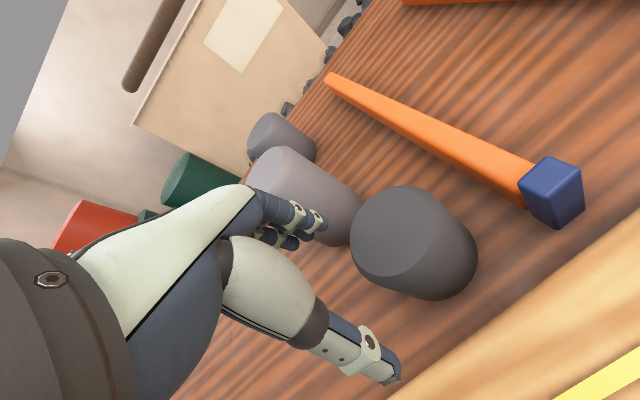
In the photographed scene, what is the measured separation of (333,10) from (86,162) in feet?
10.29

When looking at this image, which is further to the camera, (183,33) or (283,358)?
(183,33)

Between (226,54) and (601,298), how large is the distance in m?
2.29

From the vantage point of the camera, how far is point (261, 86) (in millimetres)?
2126

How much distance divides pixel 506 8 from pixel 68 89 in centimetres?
338.1

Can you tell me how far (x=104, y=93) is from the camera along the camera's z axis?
244.4 cm

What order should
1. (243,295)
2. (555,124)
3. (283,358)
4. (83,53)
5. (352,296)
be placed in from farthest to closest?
(83,53) > (283,358) > (352,296) > (555,124) > (243,295)

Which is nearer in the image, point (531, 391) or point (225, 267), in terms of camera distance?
point (225, 267)

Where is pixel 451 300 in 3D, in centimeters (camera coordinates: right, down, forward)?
(10.9, 8.3, 20.8)

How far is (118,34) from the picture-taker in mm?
2248

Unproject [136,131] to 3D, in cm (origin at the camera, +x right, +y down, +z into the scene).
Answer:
(-199.1, -74.3, 271.6)

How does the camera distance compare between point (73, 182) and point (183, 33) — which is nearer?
point (183, 33)

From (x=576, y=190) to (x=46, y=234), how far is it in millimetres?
3455

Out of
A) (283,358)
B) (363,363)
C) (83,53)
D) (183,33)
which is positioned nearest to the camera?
(363,363)

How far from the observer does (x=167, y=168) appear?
3.05 m

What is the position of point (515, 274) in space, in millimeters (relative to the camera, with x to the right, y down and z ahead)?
(145, 55, 185)

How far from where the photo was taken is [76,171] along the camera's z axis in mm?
2730

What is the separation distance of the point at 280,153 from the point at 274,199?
4.73 inches

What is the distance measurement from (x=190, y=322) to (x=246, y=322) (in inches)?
0.90

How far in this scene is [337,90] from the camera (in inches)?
15.99

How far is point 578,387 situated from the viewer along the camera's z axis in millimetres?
127

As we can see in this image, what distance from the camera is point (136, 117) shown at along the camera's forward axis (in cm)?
191.8

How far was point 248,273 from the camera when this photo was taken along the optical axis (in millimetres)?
75
